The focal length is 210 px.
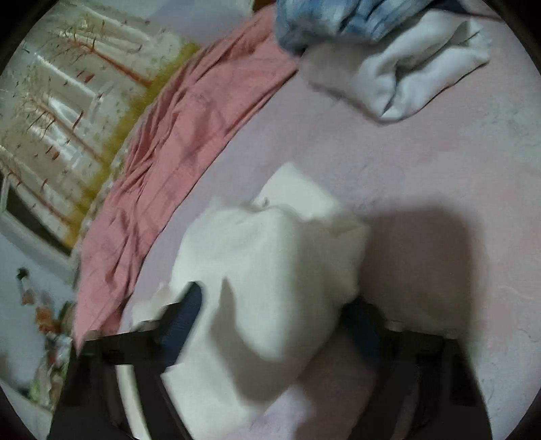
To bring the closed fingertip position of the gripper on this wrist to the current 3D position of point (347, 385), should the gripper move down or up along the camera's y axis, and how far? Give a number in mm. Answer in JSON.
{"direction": "down", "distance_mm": 43}

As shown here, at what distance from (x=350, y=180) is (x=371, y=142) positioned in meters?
0.041

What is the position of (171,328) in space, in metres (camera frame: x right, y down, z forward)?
(-0.039, 0.040, 0.070)

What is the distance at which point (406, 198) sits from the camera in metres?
0.104

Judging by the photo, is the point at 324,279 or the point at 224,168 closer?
the point at 324,279

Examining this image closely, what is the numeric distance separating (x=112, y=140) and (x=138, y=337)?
1.139m

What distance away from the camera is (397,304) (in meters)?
0.084

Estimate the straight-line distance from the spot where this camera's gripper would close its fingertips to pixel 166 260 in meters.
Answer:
0.323

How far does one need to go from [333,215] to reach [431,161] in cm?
7.8

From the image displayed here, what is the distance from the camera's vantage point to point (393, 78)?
10.4cm

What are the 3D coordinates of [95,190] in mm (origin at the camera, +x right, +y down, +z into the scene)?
(-996, -216, 861)

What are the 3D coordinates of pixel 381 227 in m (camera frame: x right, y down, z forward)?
(0.066, 0.000, 0.111)

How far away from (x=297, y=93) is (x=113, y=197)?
692mm

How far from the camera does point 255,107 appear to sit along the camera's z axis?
0.401 m

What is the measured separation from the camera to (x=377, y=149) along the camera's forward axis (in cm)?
13.7

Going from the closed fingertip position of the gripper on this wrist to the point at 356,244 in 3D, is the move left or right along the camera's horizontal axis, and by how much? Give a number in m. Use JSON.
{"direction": "right", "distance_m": 0.048}

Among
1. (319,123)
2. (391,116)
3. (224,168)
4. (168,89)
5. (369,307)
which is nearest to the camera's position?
(369,307)

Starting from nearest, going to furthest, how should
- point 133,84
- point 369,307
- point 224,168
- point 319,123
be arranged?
point 369,307 → point 319,123 → point 224,168 → point 133,84

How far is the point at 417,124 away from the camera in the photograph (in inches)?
4.54

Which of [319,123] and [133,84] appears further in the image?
[133,84]

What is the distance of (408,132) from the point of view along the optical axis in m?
0.119

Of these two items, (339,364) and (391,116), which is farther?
(391,116)

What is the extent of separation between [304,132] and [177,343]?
24.0cm

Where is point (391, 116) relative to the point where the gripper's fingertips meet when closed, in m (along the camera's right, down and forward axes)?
(0.101, -0.130, 0.005)

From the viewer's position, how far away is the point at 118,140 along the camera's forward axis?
781 millimetres

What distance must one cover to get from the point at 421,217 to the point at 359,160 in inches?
2.85

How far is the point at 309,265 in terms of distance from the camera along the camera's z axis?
9.9 cm
